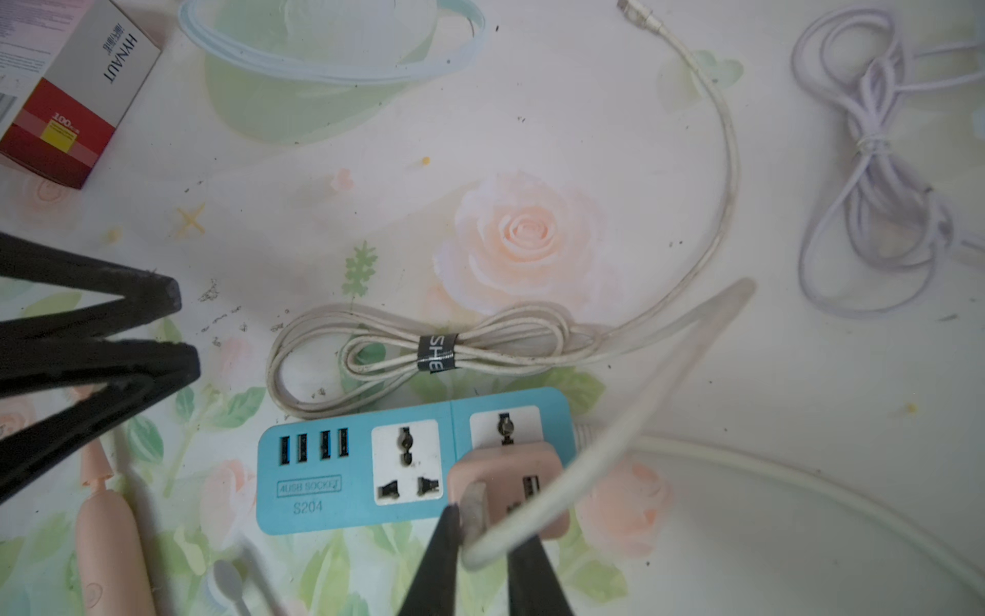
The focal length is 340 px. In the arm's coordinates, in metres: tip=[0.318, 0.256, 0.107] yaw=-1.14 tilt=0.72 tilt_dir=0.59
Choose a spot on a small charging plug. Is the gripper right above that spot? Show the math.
Small charging plug: pixel (517, 469)
Going straight down, the gripper lands at: (485, 518)
Offset right in the picture ~ 0.008 m
Offset up in the picture ~ 0.010 m
Picture right, in the arm's axes = (cos(yaw), sin(yaw)) = (cos(-1.14), sin(-1.14)) = (0.418, -0.909)
Picture up, in the arm's axes = (-sin(yaw), cos(yaw)) = (0.909, 0.418)
Move = offset right * picture right + offset up * picture up = 0.008 * (0.418, -0.909) + 0.010 * (0.909, 0.418) = (0.012, -0.003) m
Target = tip + move = (0.318, 0.256) + (0.012, -0.003) = (0.330, 0.253) m
Length of the move = sqrt(0.012**2 + (-0.003)**2) = 0.012 m
Lined up (within 0.02 m)? 0.012 < 0.02, so yes
